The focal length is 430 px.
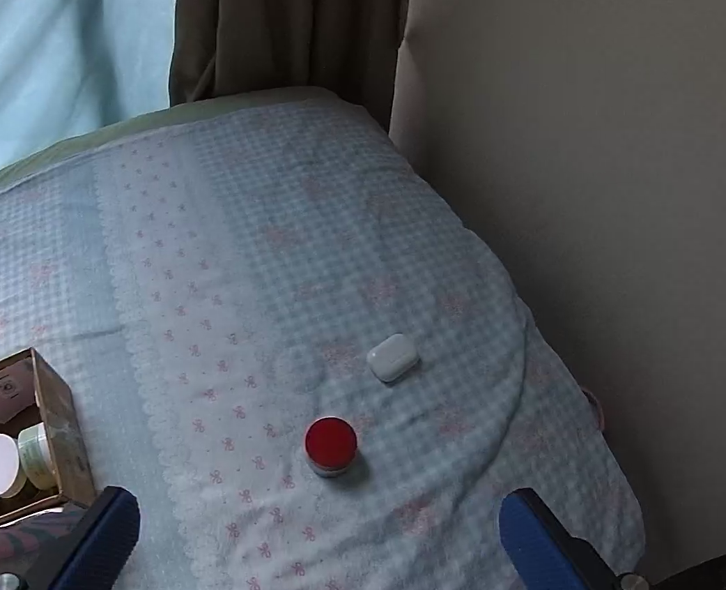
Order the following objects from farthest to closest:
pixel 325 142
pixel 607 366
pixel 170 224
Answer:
pixel 325 142, pixel 607 366, pixel 170 224

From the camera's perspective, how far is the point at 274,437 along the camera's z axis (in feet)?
1.41

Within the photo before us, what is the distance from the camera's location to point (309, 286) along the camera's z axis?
0.55 m

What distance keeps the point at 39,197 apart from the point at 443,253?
68.2 centimetres

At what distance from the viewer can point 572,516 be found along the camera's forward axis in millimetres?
416

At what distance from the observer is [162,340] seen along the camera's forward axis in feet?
1.55

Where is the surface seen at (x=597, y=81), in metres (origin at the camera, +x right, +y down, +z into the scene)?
(0.349, -0.331, 0.507)

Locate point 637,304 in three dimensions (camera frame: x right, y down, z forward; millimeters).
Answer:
(420, -5, 557)

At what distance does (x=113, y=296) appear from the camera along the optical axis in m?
0.49

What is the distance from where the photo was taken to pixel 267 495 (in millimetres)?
391

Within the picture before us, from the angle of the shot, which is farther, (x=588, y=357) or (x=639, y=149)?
(x=588, y=357)

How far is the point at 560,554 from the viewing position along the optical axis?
73 mm

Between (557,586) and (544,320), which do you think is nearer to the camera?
(557,586)

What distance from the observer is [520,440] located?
18.27 inches

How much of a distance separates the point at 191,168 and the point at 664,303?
0.76 m

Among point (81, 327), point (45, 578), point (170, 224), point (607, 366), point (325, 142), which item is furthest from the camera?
point (325, 142)

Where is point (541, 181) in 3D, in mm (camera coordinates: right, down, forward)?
(308, -204, 677)

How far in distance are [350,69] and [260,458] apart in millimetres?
871

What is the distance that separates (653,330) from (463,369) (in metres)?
0.32

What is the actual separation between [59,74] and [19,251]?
525mm

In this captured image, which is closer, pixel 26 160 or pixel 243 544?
pixel 243 544

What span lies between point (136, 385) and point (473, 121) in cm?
73.3

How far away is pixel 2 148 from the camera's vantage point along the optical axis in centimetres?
74.0
